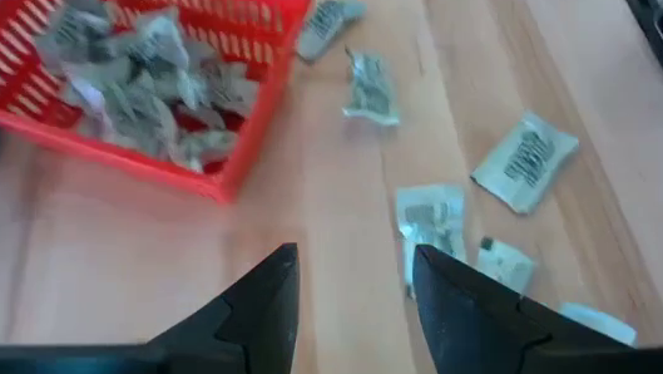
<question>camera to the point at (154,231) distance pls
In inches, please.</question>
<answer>The point at (154,231) appears at a camera distance of 8.2 in.</answer>
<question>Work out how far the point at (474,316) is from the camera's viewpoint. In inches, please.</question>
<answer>The distance between the lens and the point at (474,316) is 2.9 in.</answer>
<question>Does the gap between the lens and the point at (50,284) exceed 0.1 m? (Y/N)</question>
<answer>Y</answer>
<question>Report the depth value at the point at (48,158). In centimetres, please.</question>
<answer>The z-distance from the camera to the point at (48,158) is 22.4 cm.</answer>
